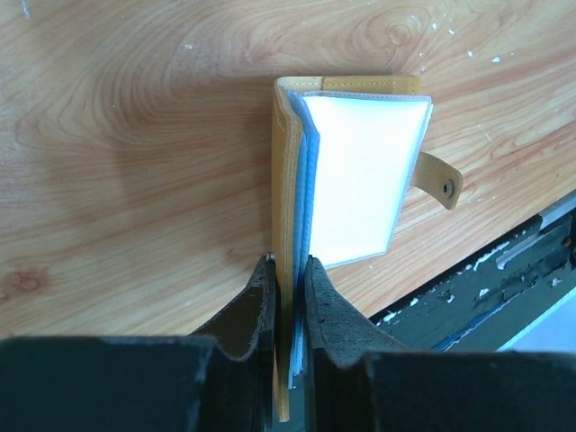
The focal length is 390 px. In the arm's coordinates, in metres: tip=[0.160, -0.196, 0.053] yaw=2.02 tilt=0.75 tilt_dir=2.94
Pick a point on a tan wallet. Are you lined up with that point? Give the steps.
Tan wallet: pixel (436, 177)
Going straight down, the gripper lands at: (245, 229)
Offset right in the picture ≈ 0.099 m
Offset up in the picture ≈ 0.021 m
Picture right, in the arm's axes = (cos(yaw), sin(yaw)) = (cos(2.02), sin(2.02)) = (-0.434, 0.901)
Picture up, in the arm's axes = (-sin(yaw), cos(yaw)) = (-0.901, -0.434)
Move = offset right × picture right + offset up × picture up = 0.099 × (-0.434, 0.901) + 0.021 × (-0.901, -0.434) = (-0.062, 0.080) m
Target = tip + move = (0.160, -0.196) + (-0.062, 0.080) = (0.098, -0.116) m
Distance to move = √((-0.062)² + 0.080²) = 0.101 m
Lined up (within 0.02 m)? 0.101 ≥ 0.02, so no
